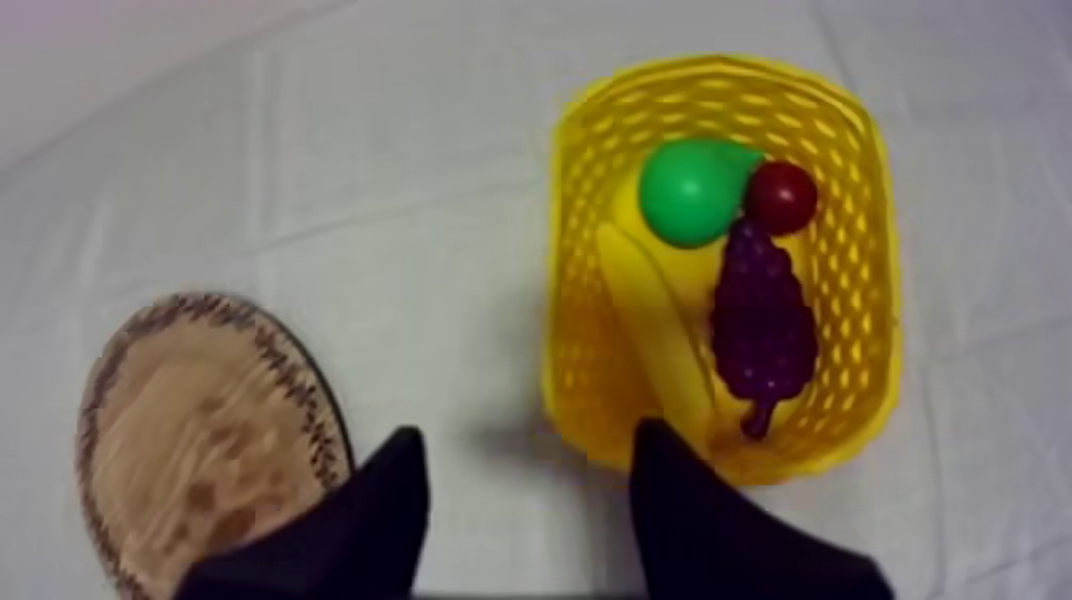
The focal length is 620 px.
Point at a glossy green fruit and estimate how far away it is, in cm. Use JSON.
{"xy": [697, 169], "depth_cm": 34.2}
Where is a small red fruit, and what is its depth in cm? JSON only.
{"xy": [784, 192], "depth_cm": 34.6}
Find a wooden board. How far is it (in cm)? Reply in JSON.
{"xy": [214, 449], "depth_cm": 42.0}
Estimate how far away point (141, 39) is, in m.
0.439
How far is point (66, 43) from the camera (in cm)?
40.7
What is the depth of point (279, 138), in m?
0.454
